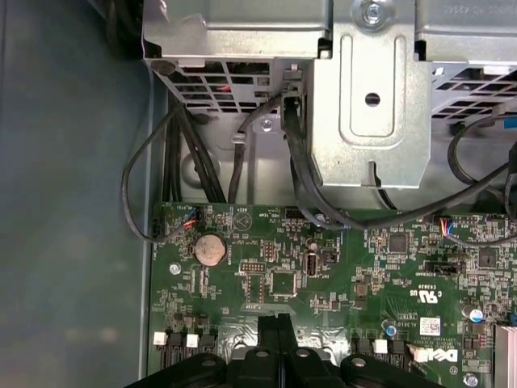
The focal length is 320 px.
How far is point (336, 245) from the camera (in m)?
0.210
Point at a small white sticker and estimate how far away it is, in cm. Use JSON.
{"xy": [430, 325], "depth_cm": 20.6}
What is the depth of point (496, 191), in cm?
20.2
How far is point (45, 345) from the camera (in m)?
0.118
